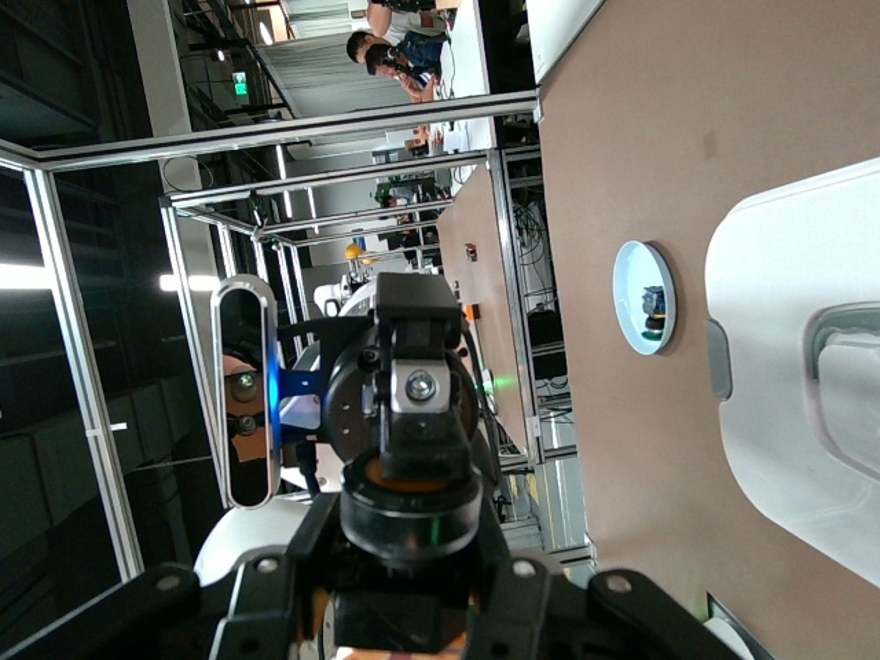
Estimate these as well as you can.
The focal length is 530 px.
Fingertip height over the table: 39.8 cm.
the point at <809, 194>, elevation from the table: 15.3 cm.
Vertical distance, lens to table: 39.0 cm.
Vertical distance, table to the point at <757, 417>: 15.2 cm.
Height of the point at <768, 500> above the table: 15.3 cm.
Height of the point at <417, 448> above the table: 39.2 cm.
